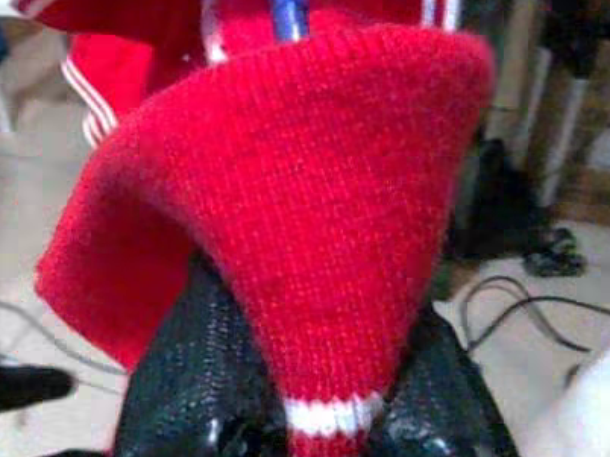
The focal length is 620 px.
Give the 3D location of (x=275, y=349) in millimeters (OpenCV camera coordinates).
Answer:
(-3, 12, 62)

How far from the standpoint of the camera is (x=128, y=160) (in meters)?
0.07

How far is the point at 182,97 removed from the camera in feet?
0.20

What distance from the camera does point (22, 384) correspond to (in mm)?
290

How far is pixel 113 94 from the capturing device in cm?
17.2

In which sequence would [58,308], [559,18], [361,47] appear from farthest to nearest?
[559,18], [58,308], [361,47]

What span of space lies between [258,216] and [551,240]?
4.020ft

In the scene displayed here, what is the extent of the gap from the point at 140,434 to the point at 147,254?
0.117 feet

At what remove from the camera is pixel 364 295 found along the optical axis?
0.200 feet

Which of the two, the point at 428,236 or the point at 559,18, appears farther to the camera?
the point at 559,18

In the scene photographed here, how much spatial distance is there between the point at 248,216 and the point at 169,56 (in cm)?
11.8

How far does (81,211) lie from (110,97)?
96mm

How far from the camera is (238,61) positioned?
0.06 m

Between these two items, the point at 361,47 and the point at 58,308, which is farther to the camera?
the point at 58,308

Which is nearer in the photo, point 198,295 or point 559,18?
point 198,295

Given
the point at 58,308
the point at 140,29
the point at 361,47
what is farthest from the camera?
the point at 140,29

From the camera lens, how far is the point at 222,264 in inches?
2.52

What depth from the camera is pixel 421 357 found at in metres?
0.07

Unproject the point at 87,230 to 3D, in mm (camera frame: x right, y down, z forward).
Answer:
(-33, 0, 89)

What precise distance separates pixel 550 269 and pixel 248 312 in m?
1.21

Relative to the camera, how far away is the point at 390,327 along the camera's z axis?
0.206ft

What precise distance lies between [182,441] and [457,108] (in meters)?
0.04

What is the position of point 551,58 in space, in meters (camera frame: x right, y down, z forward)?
(0.415, -0.290, 1.072)
